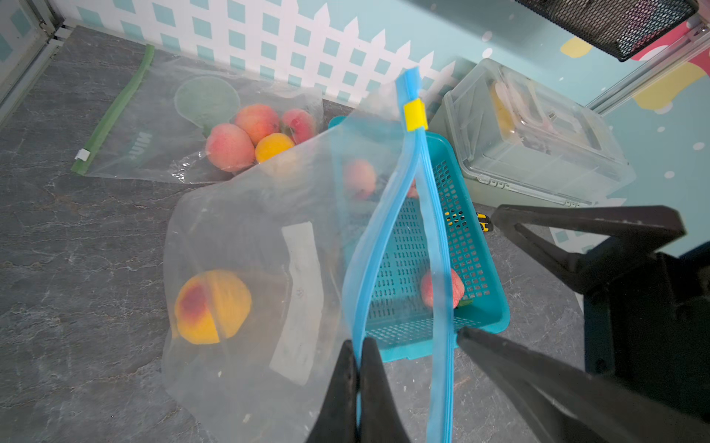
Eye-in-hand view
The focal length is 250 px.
The spot at pixel (621,102) is how far from the spot at pixel (155,25), in inches? Roughly is fine. Answer in JSON.
Answer:
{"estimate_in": 43}
Which is more close to camera, the spot at pixel (216,59) or the spot at pixel (497,340)? Answer in JSON.
Answer:
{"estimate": "spot at pixel (497,340)"}
What's the depth to the spot at pixel (155,25), in inches? Roughly is fine. Answer in JSON.
Answer:
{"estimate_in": 18}
What's the depth of the spot at pixel (170,257) in this frame, in inches? Roughly is fine. Answer in JSON.
Answer:
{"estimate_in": 13}
For this image, determine the depth of the spot at pixel (621,102). Use inches. Roughly is fine. Answer in JSON.
Answer:
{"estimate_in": 26}
Say which is more distant from the camera: the spot at pixel (274,27) or the spot at pixel (113,407). Answer in JSON.
Answer:
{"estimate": "spot at pixel (274,27)"}
